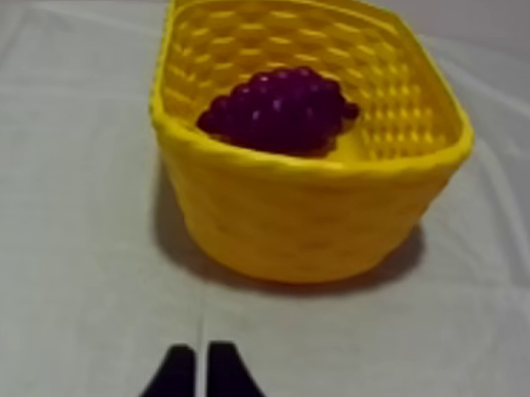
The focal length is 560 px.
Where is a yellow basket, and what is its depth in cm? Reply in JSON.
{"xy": [299, 219], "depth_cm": 27.3}
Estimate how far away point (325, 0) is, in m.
0.40
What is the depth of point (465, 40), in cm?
60.1
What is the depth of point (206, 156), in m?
0.25
